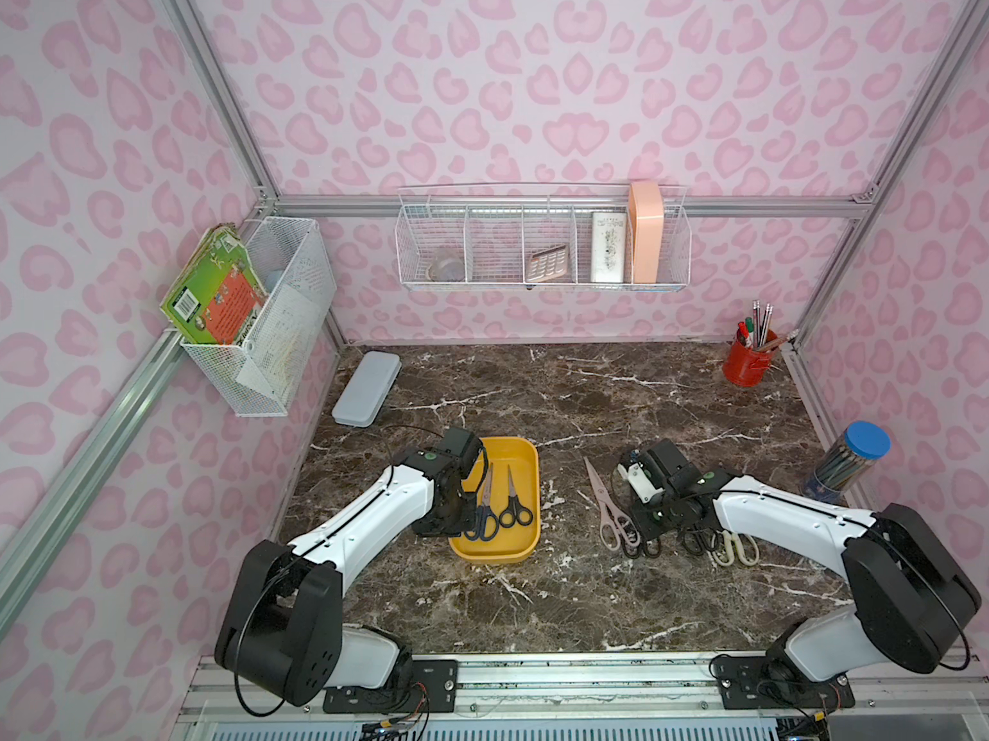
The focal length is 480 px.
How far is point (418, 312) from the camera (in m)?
1.21
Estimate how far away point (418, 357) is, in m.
1.21
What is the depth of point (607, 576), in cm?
86.2
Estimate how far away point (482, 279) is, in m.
1.12
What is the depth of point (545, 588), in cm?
84.8
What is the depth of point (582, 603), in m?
0.83
